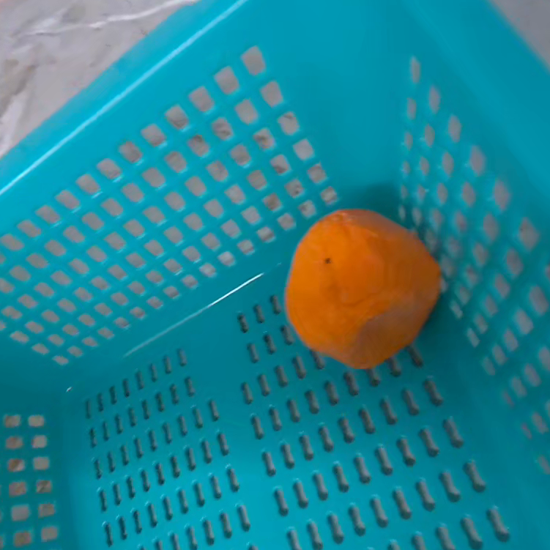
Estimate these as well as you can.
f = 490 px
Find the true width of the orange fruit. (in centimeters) 5.2 cm
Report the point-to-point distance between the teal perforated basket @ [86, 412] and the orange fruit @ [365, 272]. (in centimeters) 17.3 cm
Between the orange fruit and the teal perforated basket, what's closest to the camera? the orange fruit
